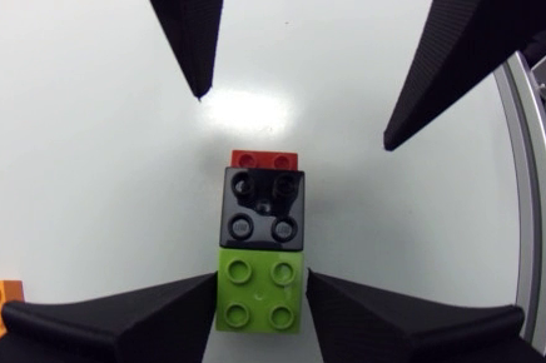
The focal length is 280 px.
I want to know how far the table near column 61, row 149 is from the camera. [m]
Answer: The z-distance from the camera to the table near column 61, row 149 is 0.151 m.
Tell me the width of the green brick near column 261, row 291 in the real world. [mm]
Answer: The width across the green brick near column 261, row 291 works out to 28 mm.
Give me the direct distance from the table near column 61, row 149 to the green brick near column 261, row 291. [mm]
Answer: The Euclidean distance from the table near column 61, row 149 to the green brick near column 261, row 291 measures 157 mm.
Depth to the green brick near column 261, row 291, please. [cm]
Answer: The green brick near column 261, row 291 is at a depth of 9.1 cm.
